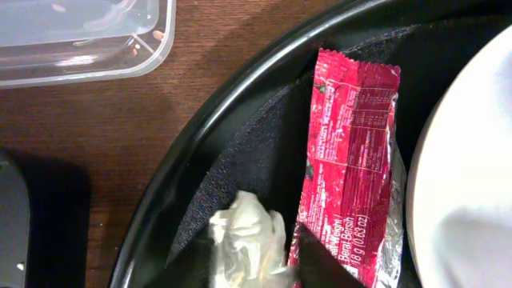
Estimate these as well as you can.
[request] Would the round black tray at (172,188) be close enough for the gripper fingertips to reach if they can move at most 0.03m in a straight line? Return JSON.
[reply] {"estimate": false}
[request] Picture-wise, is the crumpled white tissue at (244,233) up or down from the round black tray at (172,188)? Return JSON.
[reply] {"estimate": "down"}
